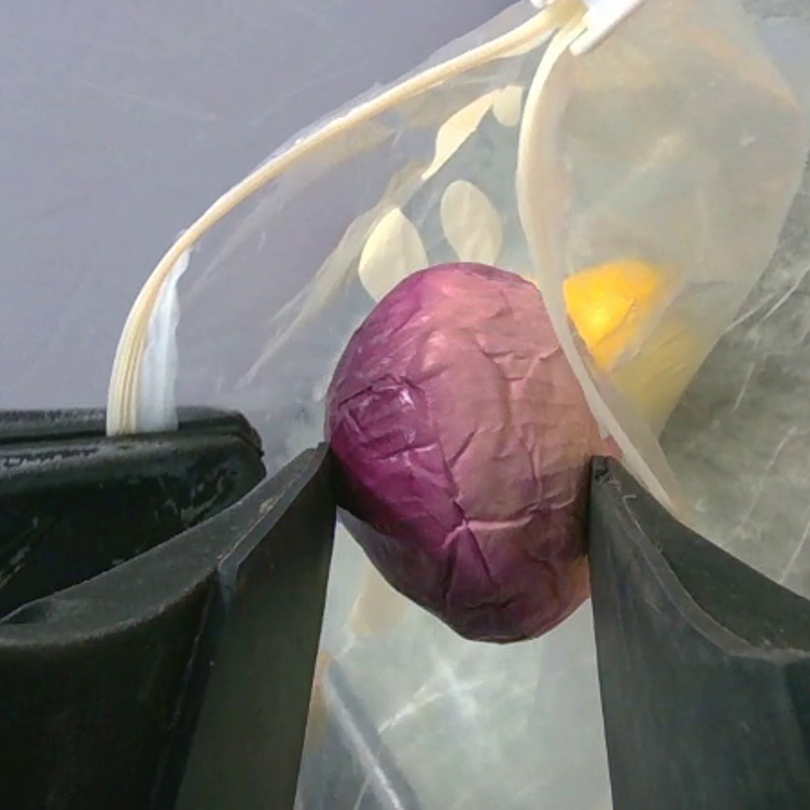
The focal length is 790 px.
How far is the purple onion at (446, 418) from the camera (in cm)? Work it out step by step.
Real size ≈ 6.7 cm
Opposite edges: (386, 296), (550, 630)
Size in pixels = √((550 - 386)² + (630 - 296)²) = 372 px
Distance from the camera = focal length × real size / size in pixels = 790 × 6.7 / 372 = 14.2 cm
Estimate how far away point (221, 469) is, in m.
0.148
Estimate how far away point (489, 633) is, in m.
0.136
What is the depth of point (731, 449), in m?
0.306
